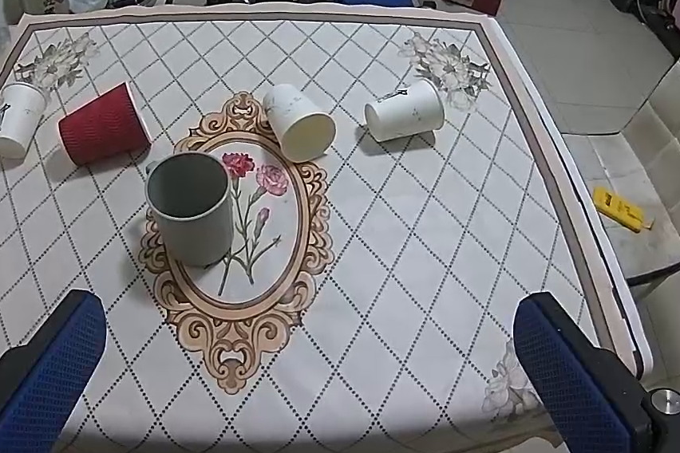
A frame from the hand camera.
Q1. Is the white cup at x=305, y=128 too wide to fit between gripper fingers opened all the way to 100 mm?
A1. nope

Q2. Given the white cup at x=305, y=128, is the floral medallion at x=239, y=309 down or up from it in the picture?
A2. down

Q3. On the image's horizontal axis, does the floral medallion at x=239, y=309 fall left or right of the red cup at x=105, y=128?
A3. right

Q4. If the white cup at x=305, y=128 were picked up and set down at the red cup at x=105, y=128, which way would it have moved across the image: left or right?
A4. left

